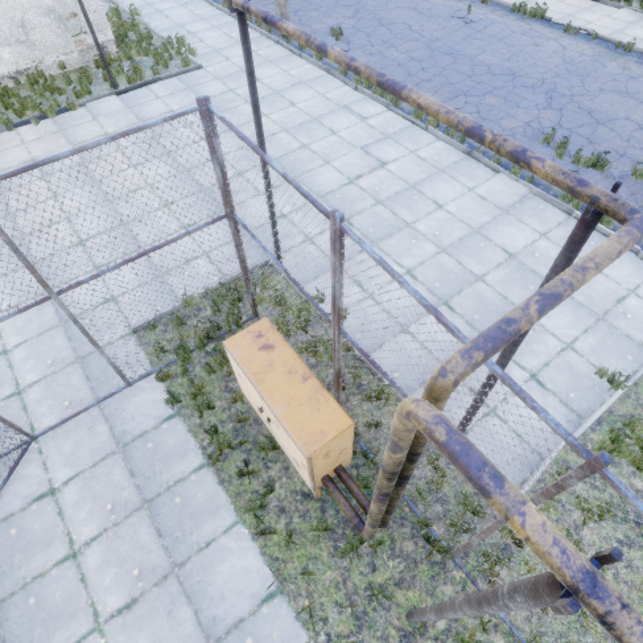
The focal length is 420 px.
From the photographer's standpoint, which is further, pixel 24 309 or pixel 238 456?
pixel 238 456

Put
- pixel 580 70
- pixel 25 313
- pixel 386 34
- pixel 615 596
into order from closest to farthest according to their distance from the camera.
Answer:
pixel 615 596 → pixel 25 313 → pixel 580 70 → pixel 386 34

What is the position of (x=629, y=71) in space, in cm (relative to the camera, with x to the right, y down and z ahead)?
(972, -788, 1323)

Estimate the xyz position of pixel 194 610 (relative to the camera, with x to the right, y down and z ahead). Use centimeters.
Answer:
(-157, 359, 527)

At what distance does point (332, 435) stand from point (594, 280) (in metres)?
6.78

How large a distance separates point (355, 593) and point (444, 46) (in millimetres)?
16501

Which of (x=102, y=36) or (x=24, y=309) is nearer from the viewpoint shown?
(x=24, y=309)

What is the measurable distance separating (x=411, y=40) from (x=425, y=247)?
10593 mm

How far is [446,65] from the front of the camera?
545 inches

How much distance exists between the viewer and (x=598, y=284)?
8.16 metres

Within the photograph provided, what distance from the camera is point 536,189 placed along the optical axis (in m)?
9.70

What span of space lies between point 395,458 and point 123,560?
5.00 meters

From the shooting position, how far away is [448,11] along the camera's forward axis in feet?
54.5

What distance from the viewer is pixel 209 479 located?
6.20m

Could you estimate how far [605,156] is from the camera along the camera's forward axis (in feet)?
34.9

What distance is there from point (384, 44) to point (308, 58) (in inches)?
117

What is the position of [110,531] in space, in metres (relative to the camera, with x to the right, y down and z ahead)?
(-2.90, 2.88, 5.84)

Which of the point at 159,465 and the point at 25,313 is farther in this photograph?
the point at 25,313

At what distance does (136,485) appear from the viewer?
6193 mm

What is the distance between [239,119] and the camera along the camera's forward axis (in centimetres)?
1218

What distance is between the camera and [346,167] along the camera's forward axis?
1064cm

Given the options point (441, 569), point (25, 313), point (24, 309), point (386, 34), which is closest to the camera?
point (24, 309)

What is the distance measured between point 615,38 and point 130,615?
20.4 meters
